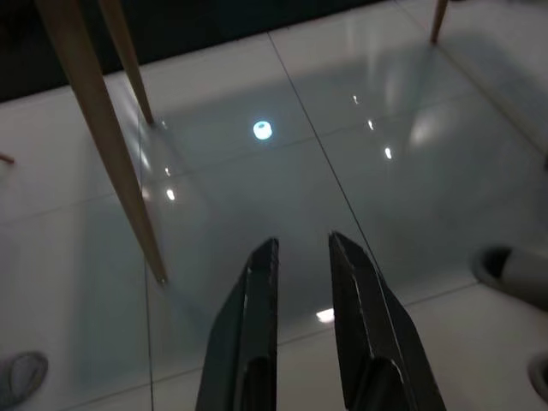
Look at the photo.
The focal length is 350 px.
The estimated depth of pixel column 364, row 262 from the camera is 9.0 cm.
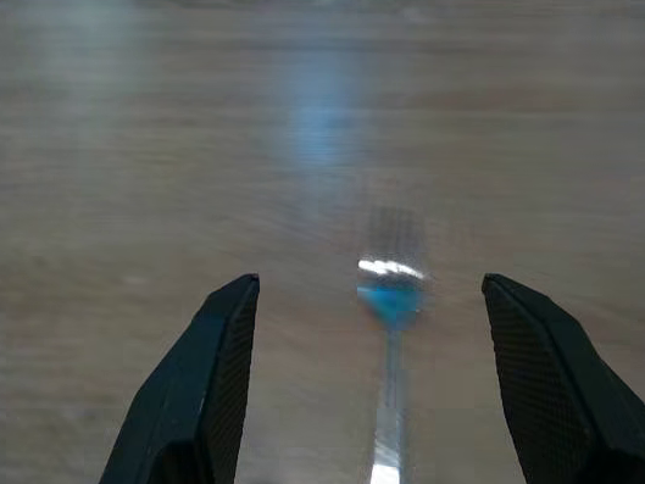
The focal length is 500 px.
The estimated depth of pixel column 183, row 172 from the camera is 26.5 cm.
